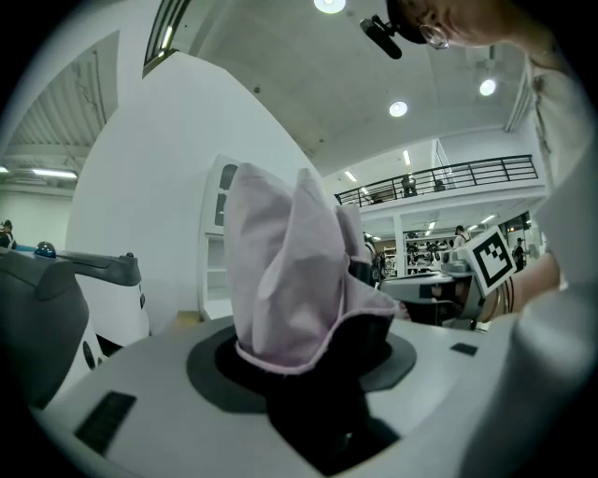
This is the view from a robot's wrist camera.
- Between the surface at (x=426, y=250) and the surface at (x=187, y=170), which is nearer the lens?
- Of the surface at (x=187, y=170) and the surface at (x=426, y=250), the one in front from the camera's view is the surface at (x=187, y=170).
- Report the depth value at the surface at (x=219, y=181). (Unit: mm) Roughly is fine.
- The distance from the camera to the surface at (x=219, y=181) is 929 mm.
- Does the surface at (x=189, y=179) sit beyond the 700 mm mark from the camera?
- Yes.
- Report the depth value at the surface at (x=210, y=160). (Unit: mm) Roughly is fine.
- The depth of the surface at (x=210, y=160) is 1099 mm.
- Which is nearer to us in this shot, the surface at (x=209, y=129) or the surface at (x=395, y=215)?
- Of the surface at (x=209, y=129) and the surface at (x=395, y=215), the one in front from the camera's view is the surface at (x=209, y=129).
- How far would I have to move to get from the surface at (x=209, y=129) to the surface at (x=219, y=181) in a straight line in mm? Roughly is fine.
- The Euclidean distance from the surface at (x=209, y=129) to the surface at (x=219, y=181) measures 777 mm.
- How far is the surface at (x=187, y=170) to the surface at (x=189, y=179) in mm? Roughly is fine.
- In the real scene, the surface at (x=187, y=170) and the surface at (x=189, y=179) are separated by 91 mm, point to point.
- What's the 3D distance the surface at (x=395, y=215) to the surface at (x=426, y=250) in mm? Roughly is fine.
- The direct distance between the surface at (x=395, y=215) and the surface at (x=426, y=250) works out to 1376 mm.
